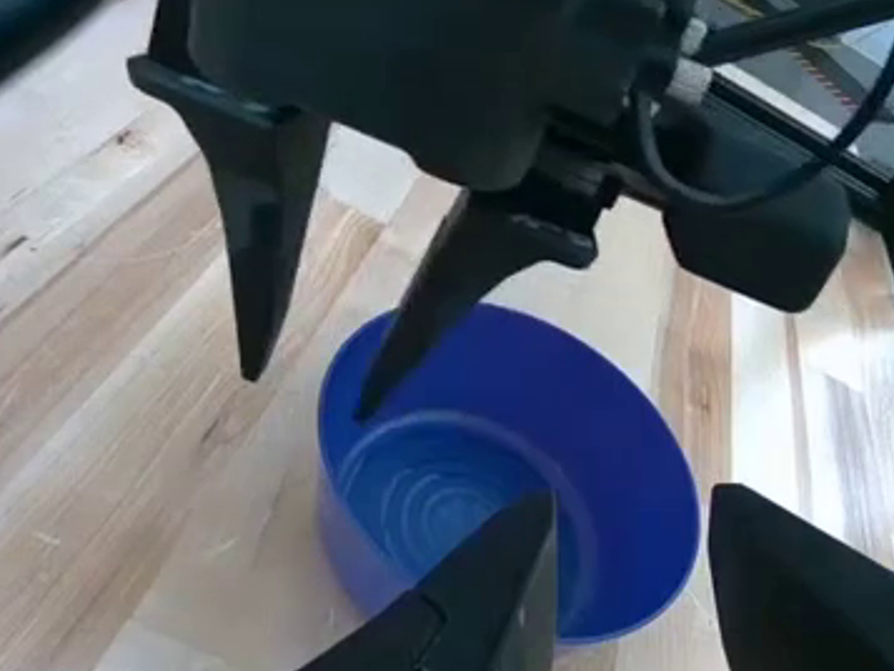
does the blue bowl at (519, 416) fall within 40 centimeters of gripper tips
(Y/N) Y
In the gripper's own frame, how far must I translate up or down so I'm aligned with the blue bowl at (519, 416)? 5.9 centimeters down
